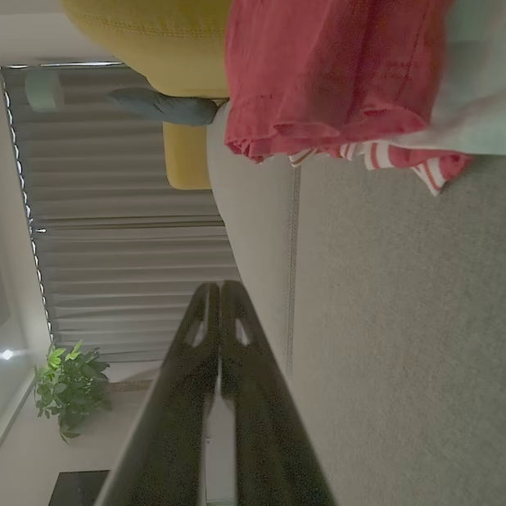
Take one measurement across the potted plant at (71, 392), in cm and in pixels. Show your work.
True size ≈ 74.8 cm
Edges: (67, 349), (76, 435)
Size in the image = sqrt((76 - 67)^2 + (435 - 349)^2) = 86 px
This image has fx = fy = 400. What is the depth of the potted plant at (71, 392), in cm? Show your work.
Distance from the camera = focal length * true size / size in the image = 400 * 74.8 / 86 = 347.9 cm
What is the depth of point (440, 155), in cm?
15.3
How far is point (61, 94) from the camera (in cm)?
309.9
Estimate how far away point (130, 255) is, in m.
4.011
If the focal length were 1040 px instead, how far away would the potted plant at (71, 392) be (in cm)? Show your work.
Distance from the camera = focal length * true size / size in the image = 1040 * 74.8 / 86 = 904.6 cm
